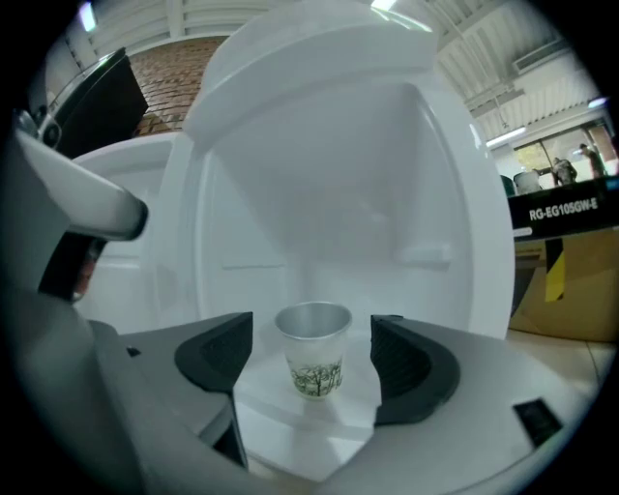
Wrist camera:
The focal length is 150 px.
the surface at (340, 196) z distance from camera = 0.257 metres
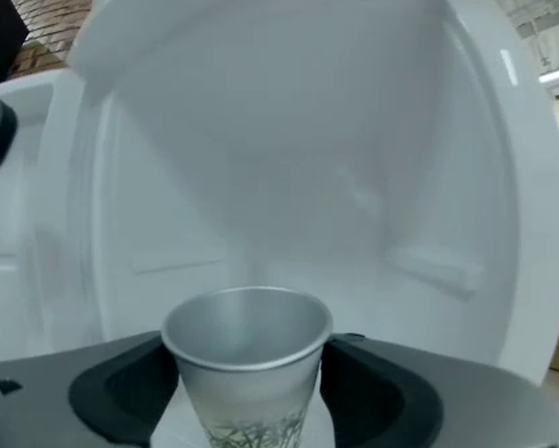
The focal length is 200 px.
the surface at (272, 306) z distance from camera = 0.097 metres
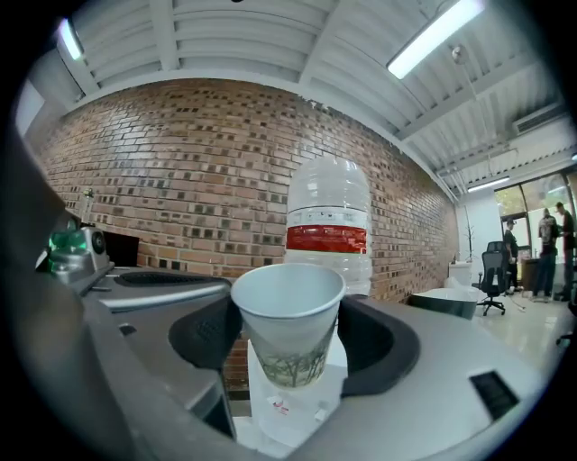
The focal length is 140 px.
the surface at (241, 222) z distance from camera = 0.666 metres
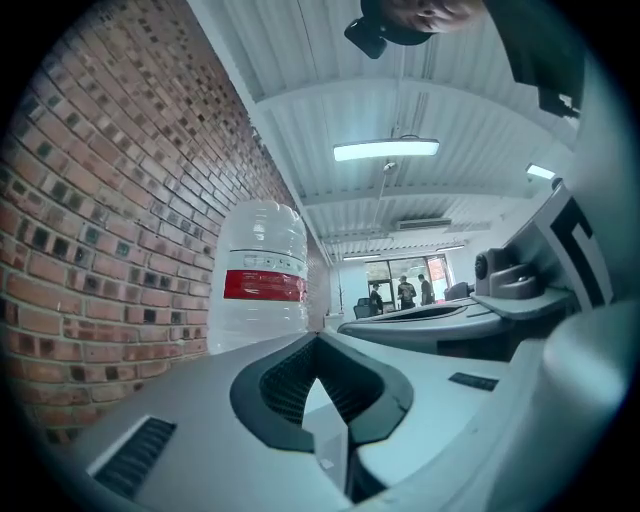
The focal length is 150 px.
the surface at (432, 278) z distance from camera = 4.067 metres
